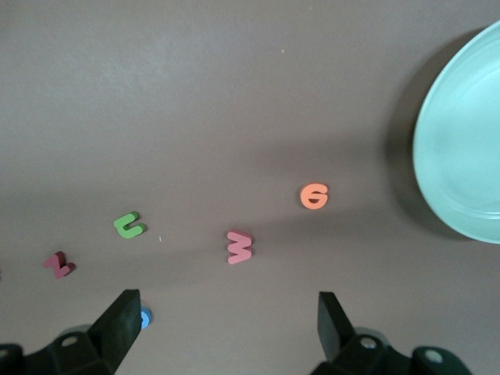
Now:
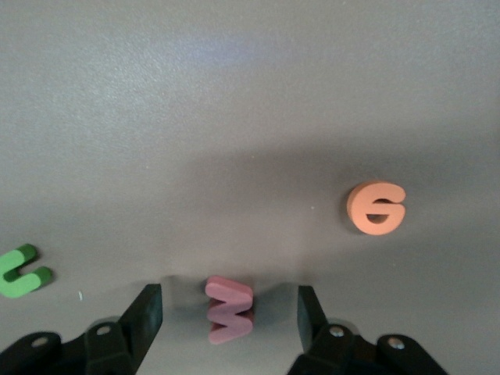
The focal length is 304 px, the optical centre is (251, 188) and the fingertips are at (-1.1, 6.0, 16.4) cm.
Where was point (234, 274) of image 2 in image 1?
[242, 227]
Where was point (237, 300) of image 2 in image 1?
[243, 241]
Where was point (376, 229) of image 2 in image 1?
[313, 206]
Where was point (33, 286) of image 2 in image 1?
[137, 232]
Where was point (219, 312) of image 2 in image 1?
[233, 247]
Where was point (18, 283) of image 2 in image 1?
[130, 231]
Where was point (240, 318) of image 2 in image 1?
[244, 250]
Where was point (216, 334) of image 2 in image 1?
[231, 259]
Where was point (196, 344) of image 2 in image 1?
[221, 264]
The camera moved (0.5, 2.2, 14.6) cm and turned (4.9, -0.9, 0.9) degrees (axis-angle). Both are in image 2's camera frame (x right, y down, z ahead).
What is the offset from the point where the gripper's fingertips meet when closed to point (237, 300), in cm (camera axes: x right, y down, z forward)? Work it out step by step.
Match in image 1: (243, 241)
Lens distortion: small
With the camera's turn undone = (243, 241) rotated by (-4.9, 0.9, -0.9) degrees = (249, 268)
Parallax in y = 268 - 300 = -32 px
Pixels from centre = 268 - 188 = 80 px
Depth = (focal length × move down - pixels from centre × move ahead) / parallax = (304 × 2.2 - 80 × 14.6) / (-32) = (668.8 - 1168) / (-32) = -499.2 / (-32) = 15.6 cm
Right of the camera = (x - centre x) × depth / focal length = (237 - 251) × 15.6 / 304 = -0.7 cm
Down from the camera = (y - centre y) × depth / focal length = (300 - 188) × 15.6 / 304 = 5.7 cm
From the fingertips = (right, down, depth) - fingertips = (-0.7, 5.7, 15.6) - (-1.1, 6.0, 16.4) = (0.4, -0.3, -0.8) cm
Would the fingertips close on that exact spot? yes
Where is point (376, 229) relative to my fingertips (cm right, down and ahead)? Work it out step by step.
Match in image 1: (313, 206)
Lens distortion: small
With the camera's turn undone = (313, 206) rotated by (-4.9, 0.9, -0.9) degrees = (319, 231)
Parallax in x = 319 - 376 = -57 px
Pixels from centre = 319 - 251 = 68 px
Depth = (focal length × move right - pixels from centre × move ahead) / parallax = (304 × 0.5 - 68 × 14.6) / (-57) = (152 - 992.8) / (-57) = -840.8 / (-57) = 14.8 cm
Right of the camera = (x - centre x) × depth / focal length = (376 - 251) × 14.8 / 304 = 6.1 cm
Down from the camera = (y - centre y) × depth / focal length = (229 - 188) × 14.8 / 304 = 2.0 cm
From the fingertips = (right, down, depth) - fingertips = (6.1, 2.0, 14.8) - (-1.1, 6.0, 16.4) = (7.2, -4.0, -1.6) cm
Would the fingertips close on that exact spot? no
